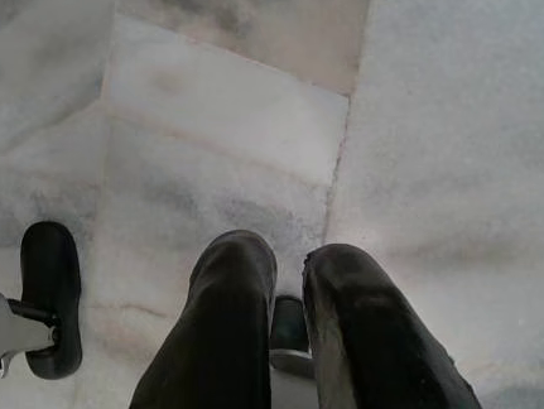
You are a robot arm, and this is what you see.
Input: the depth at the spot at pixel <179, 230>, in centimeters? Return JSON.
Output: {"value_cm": 63.7}
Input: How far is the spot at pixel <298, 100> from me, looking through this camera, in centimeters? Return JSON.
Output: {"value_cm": 64.3}
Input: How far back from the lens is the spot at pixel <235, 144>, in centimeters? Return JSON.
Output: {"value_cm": 64.1}
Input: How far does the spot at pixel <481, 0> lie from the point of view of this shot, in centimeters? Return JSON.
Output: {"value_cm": 64.8}
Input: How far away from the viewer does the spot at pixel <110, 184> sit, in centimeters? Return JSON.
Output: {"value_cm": 63.8}
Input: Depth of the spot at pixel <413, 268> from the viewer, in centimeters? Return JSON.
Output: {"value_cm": 64.1}
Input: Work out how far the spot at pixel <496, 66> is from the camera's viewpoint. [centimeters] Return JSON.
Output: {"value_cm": 64.7}
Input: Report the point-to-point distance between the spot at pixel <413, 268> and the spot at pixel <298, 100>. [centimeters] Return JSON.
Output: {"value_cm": 25.5}
